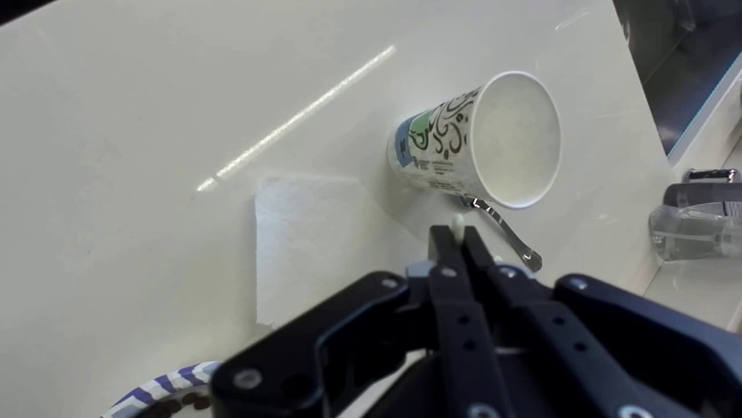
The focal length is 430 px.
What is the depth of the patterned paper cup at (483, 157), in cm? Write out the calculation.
Real span: about 7.9 cm
Endpoints: (455, 98), (507, 207)
Span in pixels = sqrt((507 - 455)^2 + (207 - 98)^2) = 121 px
Distance = focal length * real span / span in pixels = 430 * 7.9 / 121 = 28.1 cm
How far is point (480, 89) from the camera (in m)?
0.257
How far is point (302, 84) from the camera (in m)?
0.315
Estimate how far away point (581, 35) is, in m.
0.476
